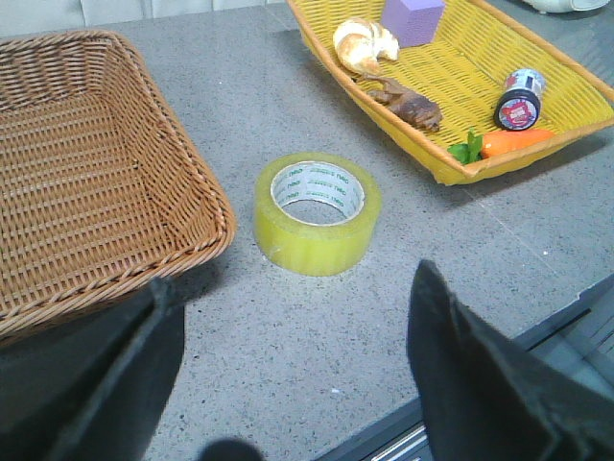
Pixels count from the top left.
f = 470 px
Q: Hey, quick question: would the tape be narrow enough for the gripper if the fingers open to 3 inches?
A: no
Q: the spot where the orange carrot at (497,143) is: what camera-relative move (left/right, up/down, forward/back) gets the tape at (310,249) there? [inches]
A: right: 7.6 inches; up: 3.9 inches; forward: 4.4 inches
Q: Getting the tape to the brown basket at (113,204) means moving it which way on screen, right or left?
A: left
